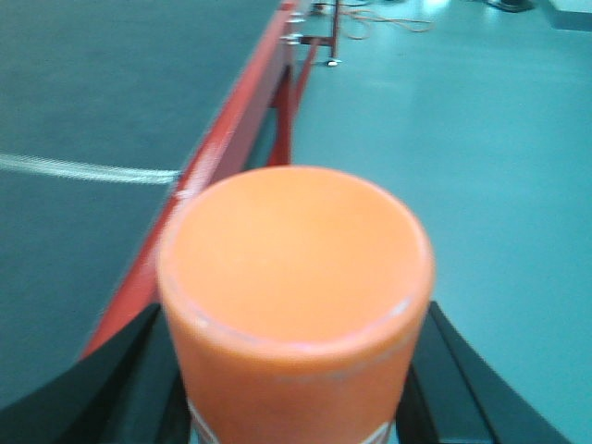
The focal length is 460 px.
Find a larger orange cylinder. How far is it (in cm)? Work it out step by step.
Position in the image: (294, 268)
Opposite edges: (162, 304), (427, 304)
Apparent span = 427 - 162 = 265 px
Real span ~ 4.4 cm
Depth = focal length * real span / apparent span = 460 * 4.4 / 265 = 7.6 cm
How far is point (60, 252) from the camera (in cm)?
46.8
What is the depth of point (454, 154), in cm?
194.6
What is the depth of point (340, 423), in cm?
7.6
